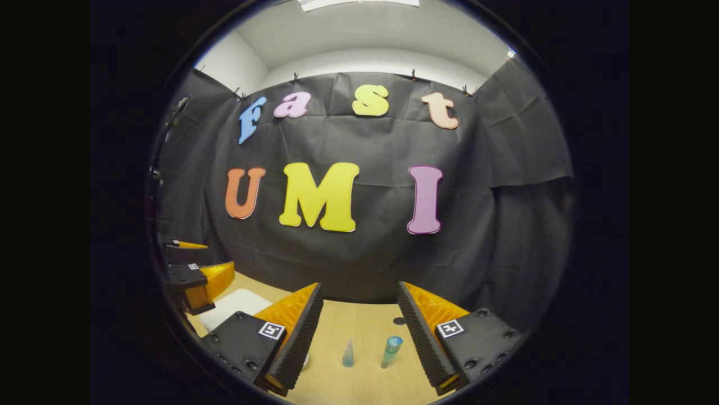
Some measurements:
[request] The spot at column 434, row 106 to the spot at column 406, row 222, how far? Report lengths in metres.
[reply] 0.719
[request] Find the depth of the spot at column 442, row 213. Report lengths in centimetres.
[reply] 74.7
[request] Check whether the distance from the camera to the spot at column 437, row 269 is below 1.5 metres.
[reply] Yes
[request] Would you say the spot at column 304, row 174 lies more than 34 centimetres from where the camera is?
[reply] Yes
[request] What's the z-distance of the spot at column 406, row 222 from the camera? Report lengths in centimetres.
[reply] 74.7
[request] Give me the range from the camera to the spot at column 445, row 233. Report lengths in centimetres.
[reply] 75.1
